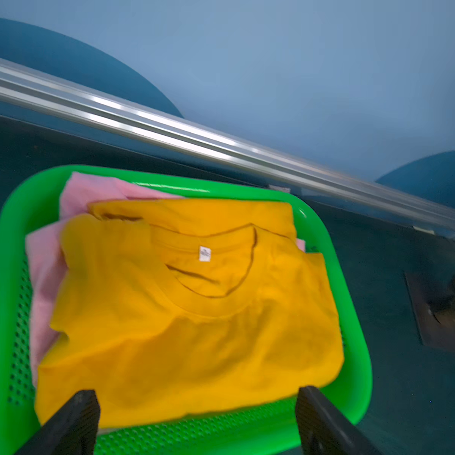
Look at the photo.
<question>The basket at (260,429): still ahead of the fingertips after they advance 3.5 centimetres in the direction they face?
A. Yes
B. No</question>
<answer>A</answer>
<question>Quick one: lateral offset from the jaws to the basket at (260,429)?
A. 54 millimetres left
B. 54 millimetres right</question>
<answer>B</answer>
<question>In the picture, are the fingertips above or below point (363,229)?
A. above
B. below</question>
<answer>B</answer>
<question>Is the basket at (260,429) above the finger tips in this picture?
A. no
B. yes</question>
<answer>A</answer>
